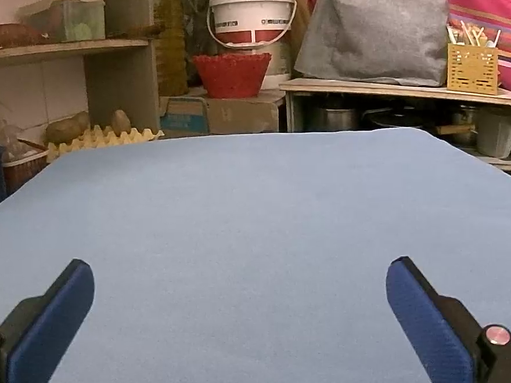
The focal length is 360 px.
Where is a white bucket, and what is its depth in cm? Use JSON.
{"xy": [251, 14], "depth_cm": 111.2}
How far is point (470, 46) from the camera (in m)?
0.791
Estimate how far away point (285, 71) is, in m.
1.214
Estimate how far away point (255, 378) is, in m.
0.170
